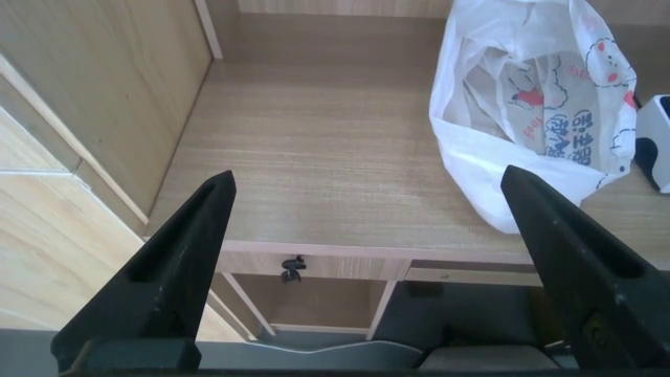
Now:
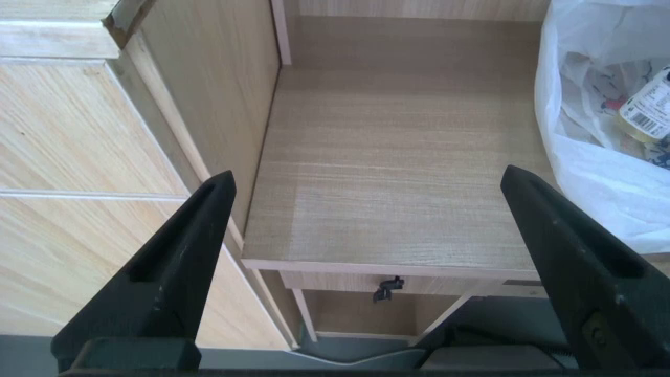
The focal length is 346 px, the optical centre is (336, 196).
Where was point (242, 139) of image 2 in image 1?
[145, 124]
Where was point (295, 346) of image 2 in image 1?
[252, 338]
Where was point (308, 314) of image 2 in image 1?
[252, 303]
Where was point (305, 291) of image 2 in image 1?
[235, 276]
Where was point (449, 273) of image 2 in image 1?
[342, 252]
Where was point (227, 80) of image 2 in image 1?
[118, 66]
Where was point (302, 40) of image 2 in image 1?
[237, 36]
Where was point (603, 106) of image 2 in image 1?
[514, 97]
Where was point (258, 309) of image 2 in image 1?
hidden
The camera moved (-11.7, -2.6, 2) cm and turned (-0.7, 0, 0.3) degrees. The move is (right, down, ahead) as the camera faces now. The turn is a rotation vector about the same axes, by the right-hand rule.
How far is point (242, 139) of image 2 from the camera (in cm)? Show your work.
Match in image 1: (145, 124)
Lens distortion: small
Corrected for the turn = (145, 124) rotated by (0.7, 0, -0.3) degrees = (144, 121)
Parallax in x = 144 - 242 = -98 px
Pixels from centre = 144 - 336 = -192 px
Depth = (focal length * move right - pixels from centre * move ahead) / parallax = (346 * (-11.7) - (-192) * 2) / (-98) = (-4048.2 - (-384)) / (-98) = -3664.2 / (-98) = 37.4 cm
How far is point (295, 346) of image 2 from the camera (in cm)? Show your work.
Match in image 1: (252, 338)
Lens distortion: small
Corrected for the turn = (252, 338) rotated by (0.7, 0, -0.3) degrees = (253, 334)
Parallax in x = 253 - 295 = -42 px
Pixels from centre = 253 - 336 = -83 px
Depth = (focal length * move right - pixels from centre * move ahead) / parallax = (346 * (-11.7) - (-83) * 2) / (-42) = (-4048.2 - (-166)) / (-42) = -3882.2 / (-42) = 92.4 cm
